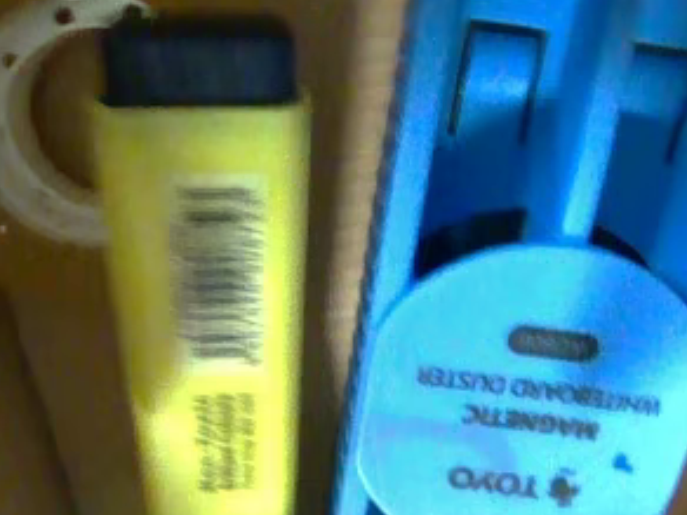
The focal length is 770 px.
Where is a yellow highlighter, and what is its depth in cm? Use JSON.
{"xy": [203, 114], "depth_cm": 8.4}
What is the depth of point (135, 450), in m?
0.147
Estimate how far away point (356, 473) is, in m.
0.119
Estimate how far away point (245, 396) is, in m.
0.105
